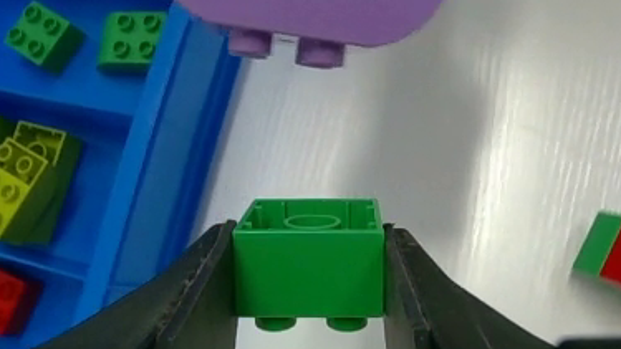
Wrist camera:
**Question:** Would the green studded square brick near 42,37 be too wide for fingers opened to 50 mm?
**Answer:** no

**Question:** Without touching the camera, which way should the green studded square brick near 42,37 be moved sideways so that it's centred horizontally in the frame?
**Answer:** right

